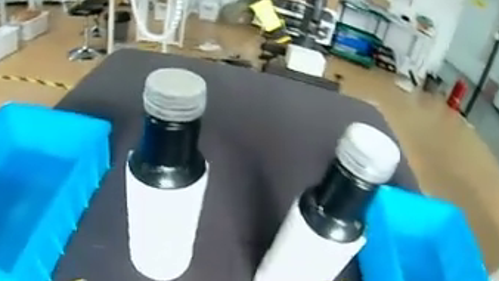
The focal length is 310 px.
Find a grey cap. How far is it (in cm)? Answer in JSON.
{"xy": [173, 90], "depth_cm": 18.2}
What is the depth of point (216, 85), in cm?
62.8
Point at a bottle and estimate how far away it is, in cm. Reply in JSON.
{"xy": [318, 238], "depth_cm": 21.1}
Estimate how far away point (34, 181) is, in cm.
34.3
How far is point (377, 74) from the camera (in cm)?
335.9
